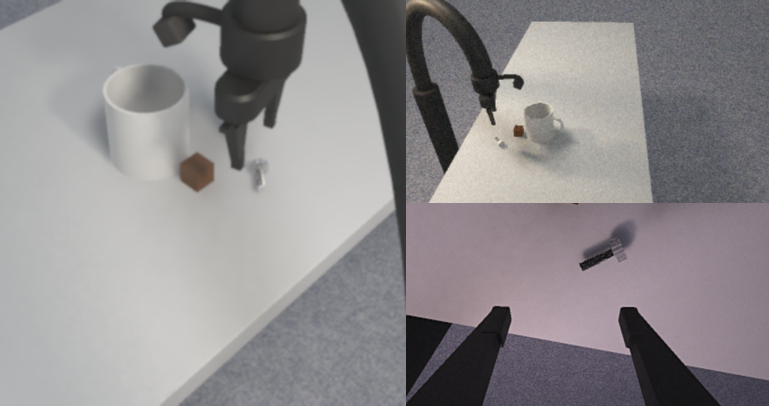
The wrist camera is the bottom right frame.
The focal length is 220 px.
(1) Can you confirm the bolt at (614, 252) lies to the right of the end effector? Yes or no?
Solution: yes
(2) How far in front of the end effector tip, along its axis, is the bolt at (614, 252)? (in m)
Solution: 0.06 meters
